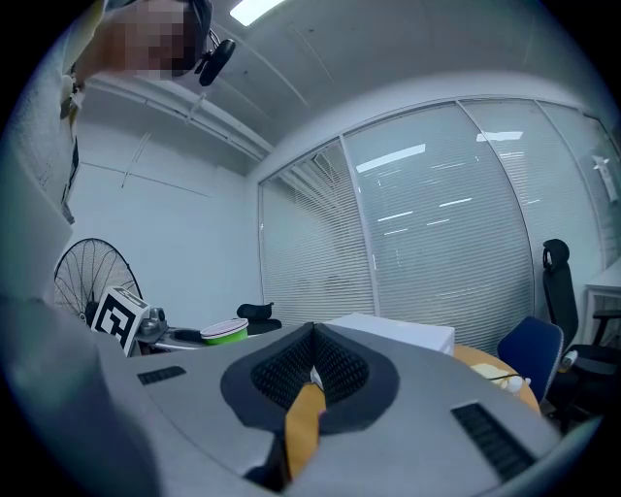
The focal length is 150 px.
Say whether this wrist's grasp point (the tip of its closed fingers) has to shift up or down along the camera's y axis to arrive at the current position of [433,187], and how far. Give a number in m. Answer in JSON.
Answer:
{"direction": "up", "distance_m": 0.470}

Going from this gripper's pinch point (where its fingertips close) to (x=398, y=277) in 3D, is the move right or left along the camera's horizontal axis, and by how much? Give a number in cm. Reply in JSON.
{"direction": "right", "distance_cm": 56.6}

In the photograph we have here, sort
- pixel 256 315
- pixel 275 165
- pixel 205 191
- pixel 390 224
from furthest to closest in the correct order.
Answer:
pixel 275 165
pixel 205 191
pixel 256 315
pixel 390 224

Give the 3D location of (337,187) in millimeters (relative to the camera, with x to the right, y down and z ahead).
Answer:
(213, -522, 1155)

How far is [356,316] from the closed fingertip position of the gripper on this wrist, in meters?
0.639

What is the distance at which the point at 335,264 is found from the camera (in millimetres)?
1104

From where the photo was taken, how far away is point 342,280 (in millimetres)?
1063

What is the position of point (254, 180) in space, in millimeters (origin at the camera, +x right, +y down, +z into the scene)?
(-771, -951, 1793)

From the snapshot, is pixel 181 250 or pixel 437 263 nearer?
pixel 437 263

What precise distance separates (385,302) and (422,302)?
0.777 ft

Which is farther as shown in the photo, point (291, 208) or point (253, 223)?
point (253, 223)

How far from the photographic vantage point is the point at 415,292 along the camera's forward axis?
2.580 feet

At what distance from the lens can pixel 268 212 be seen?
1.590 meters

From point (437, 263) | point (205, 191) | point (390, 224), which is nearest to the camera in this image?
point (437, 263)

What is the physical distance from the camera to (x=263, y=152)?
1.721 meters

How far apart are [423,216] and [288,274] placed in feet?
3.847

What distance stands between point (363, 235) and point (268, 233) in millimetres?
1009

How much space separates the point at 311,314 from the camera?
1.169 metres

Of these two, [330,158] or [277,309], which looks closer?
[330,158]

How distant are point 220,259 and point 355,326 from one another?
1460 mm

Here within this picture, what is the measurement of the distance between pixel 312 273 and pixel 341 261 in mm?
265

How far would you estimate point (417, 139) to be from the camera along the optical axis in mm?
815

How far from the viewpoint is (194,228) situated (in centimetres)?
124.1

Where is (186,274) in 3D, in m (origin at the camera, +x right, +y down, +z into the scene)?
(-1.157, 0.222, 1.103)

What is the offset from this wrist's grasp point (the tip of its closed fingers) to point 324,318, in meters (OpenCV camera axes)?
(0.110, 0.496, 0.996)

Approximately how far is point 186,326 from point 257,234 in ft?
3.894

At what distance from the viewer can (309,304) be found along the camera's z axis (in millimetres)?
1196
